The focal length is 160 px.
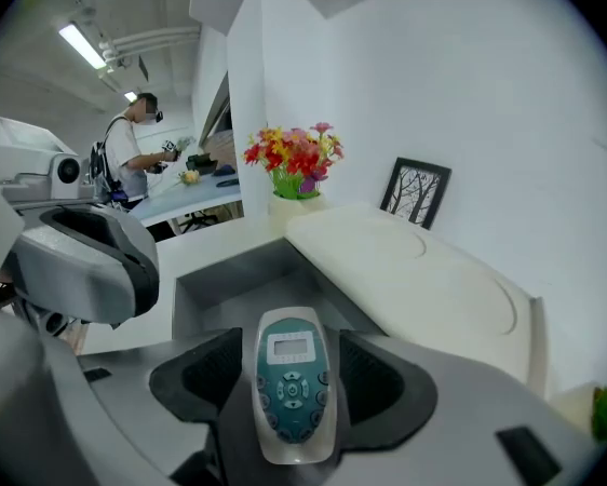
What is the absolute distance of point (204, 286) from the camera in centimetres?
14.6

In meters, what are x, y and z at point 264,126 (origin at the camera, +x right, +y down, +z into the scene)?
(-0.094, -0.295, 0.358)

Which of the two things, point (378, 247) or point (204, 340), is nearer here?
point (204, 340)

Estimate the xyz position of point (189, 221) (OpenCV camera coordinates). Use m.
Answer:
(-1.764, -0.348, 2.192)

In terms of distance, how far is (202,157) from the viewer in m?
2.263

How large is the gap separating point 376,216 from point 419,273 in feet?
0.328

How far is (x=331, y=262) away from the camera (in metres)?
0.130

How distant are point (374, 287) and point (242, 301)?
138 millimetres

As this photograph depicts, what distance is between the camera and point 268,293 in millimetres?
182

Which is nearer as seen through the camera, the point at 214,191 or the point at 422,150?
the point at 422,150

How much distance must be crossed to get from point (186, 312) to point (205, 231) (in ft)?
0.878

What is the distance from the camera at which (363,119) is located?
0.336 meters

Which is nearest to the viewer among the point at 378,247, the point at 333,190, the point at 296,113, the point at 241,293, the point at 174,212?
the point at 378,247

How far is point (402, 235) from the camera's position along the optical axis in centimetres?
16.8

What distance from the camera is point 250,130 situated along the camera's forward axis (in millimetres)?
444

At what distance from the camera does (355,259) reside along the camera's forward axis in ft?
0.440

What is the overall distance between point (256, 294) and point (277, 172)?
0.180 m

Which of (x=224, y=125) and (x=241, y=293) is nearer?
(x=241, y=293)

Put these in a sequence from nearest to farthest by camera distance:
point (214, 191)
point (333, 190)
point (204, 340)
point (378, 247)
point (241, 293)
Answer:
1. point (204, 340)
2. point (378, 247)
3. point (241, 293)
4. point (333, 190)
5. point (214, 191)

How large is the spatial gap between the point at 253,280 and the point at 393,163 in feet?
1.191

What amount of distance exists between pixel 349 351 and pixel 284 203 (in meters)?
0.228

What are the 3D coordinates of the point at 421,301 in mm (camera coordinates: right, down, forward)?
(84, 40, 99)

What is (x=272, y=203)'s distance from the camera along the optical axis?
11.12 inches
